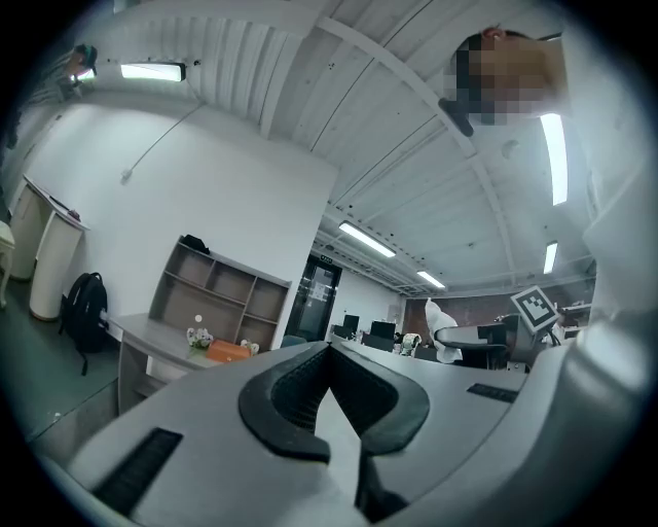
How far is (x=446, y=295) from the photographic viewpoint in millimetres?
4190

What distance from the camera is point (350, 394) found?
0.073 m

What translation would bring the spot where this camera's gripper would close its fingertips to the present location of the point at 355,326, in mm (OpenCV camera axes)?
(608, 1441, 3288)

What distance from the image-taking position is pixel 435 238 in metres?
2.552

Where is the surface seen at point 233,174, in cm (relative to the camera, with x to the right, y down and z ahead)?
(-87.5, -81.5, 118.0)

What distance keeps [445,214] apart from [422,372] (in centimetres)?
272.3

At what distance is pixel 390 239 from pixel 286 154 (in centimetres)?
244.6

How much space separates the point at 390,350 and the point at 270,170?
9.847 feet

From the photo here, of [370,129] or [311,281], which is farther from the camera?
[311,281]

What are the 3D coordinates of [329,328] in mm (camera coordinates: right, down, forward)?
(23, 1854, 4103)

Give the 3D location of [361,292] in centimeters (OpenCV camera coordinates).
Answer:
(103.7, 96.2, 477.3)

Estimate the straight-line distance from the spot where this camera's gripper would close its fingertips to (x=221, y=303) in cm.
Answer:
121.8

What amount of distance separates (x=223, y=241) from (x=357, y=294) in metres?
4.178

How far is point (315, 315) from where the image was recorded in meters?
4.148

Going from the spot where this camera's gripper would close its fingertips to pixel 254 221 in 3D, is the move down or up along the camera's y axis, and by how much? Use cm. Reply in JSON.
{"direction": "up", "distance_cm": 40.1}

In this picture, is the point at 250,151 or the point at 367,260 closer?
the point at 250,151

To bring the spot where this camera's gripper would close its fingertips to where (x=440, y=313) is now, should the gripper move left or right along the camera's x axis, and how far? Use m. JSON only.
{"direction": "right", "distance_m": 0.182}

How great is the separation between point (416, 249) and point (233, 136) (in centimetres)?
364.7

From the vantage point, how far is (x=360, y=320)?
178.81 inches

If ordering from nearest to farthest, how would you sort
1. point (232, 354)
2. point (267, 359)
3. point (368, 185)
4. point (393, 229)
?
point (267, 359), point (232, 354), point (368, 185), point (393, 229)

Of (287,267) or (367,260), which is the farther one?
(367,260)

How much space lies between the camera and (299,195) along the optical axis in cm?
147.9

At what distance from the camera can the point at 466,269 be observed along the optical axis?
3085 mm

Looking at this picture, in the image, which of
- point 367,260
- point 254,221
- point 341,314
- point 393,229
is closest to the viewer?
point 254,221

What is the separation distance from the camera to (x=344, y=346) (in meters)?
0.100

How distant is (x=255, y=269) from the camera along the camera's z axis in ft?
3.784

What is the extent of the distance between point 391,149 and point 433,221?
4.659 feet
